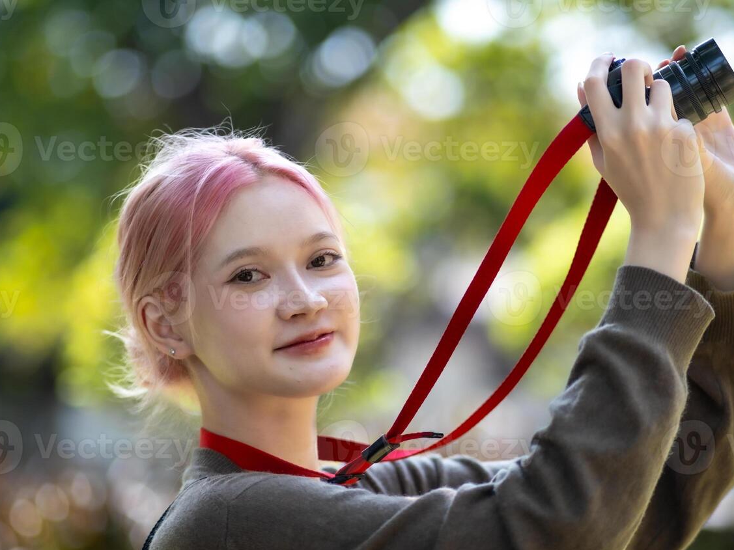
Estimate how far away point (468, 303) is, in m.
2.996
